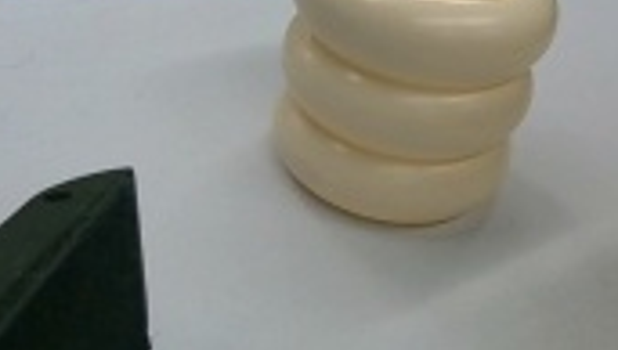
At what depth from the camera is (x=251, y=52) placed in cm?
41.7

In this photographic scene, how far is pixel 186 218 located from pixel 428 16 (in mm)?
121

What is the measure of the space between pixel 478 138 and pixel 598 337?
0.282 ft

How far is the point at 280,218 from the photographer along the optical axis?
31.3 centimetres

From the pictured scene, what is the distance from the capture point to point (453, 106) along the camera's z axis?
0.277 m

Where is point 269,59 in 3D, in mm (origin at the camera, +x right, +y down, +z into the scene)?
(-20, -61, 415)

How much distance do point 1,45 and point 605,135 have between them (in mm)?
307

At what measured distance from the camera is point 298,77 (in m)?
0.303

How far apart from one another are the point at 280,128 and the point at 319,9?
67 millimetres

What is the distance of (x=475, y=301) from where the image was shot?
290 mm

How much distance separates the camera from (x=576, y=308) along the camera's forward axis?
0.962ft

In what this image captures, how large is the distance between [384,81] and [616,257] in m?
0.131

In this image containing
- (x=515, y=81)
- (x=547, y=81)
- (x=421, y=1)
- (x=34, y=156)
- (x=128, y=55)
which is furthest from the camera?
(x=547, y=81)

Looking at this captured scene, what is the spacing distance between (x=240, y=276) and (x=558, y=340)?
0.117 m

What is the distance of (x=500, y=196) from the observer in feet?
1.132

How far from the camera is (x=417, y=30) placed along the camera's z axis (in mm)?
261

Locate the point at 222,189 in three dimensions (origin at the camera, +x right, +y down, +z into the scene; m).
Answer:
(-0.034, 0.006, 0.323)

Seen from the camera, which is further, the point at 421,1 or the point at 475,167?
the point at 475,167

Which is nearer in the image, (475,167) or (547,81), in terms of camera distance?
(475,167)

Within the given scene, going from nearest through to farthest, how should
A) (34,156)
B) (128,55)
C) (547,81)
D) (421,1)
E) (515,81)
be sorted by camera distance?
(421,1) < (515,81) < (34,156) < (128,55) < (547,81)

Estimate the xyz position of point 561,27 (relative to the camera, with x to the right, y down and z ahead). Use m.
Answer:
(0.169, -0.099, 0.507)

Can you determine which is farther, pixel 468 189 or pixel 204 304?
pixel 468 189

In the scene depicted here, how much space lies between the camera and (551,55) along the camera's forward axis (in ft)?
1.542
